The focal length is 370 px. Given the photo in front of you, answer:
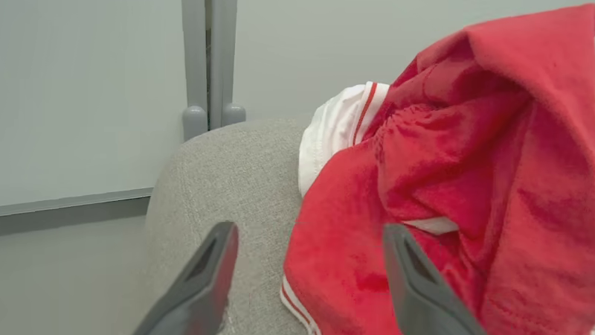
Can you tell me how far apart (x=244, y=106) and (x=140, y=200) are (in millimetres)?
297

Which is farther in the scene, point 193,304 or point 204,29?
point 204,29

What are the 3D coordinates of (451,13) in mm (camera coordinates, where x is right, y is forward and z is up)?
(296, 729, 294)

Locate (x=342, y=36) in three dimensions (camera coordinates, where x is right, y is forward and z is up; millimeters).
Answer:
(79, 668, 229)

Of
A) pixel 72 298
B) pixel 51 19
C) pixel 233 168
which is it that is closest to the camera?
pixel 233 168

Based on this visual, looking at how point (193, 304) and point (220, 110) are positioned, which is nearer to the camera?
point (193, 304)

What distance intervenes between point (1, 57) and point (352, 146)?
19.77 inches

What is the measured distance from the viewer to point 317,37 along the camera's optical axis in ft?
2.140

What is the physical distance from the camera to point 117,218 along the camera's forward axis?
0.699m

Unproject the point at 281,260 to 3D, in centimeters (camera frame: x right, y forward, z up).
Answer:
(-1.1, 23.6, -6.1)

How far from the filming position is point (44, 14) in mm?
480

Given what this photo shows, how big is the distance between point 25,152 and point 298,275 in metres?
0.563

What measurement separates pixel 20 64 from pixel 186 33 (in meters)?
0.228

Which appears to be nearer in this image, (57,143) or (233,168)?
(233,168)

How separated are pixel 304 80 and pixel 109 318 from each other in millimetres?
513

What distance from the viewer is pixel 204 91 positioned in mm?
625

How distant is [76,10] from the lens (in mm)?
493

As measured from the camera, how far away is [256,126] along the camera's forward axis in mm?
382

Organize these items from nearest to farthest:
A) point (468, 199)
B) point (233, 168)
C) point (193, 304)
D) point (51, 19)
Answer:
point (193, 304), point (468, 199), point (233, 168), point (51, 19)

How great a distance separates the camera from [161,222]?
0.318 metres

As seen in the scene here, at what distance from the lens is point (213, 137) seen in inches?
14.56

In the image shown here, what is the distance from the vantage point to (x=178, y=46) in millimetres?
569

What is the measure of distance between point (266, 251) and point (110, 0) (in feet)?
1.461
